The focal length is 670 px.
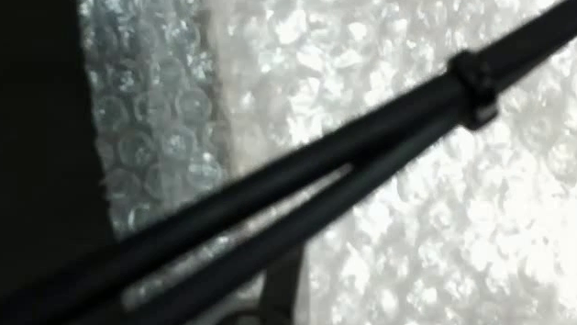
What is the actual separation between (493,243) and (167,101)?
0.108 metres

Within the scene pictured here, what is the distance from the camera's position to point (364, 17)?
0.212 meters

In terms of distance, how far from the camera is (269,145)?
0.206 m

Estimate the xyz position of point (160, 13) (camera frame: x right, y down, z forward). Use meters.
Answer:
(-0.038, -0.046, 0.213)

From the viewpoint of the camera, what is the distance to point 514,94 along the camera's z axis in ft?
0.669

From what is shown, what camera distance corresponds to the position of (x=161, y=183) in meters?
0.204

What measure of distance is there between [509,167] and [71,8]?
0.142 metres

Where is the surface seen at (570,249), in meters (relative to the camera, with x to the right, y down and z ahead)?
(0.085, 0.026, 0.196)

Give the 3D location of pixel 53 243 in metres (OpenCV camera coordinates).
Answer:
(-0.066, 0.023, 0.200)

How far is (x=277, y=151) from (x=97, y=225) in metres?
0.056

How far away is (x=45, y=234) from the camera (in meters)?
0.200

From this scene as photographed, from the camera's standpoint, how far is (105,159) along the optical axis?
20.5 cm

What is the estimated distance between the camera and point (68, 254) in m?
0.200

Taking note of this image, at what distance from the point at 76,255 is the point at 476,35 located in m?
0.137

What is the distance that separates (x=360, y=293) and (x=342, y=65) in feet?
0.231

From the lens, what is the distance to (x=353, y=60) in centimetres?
21.0

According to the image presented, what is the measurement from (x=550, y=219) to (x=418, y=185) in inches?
1.64

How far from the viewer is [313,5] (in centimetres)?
21.2
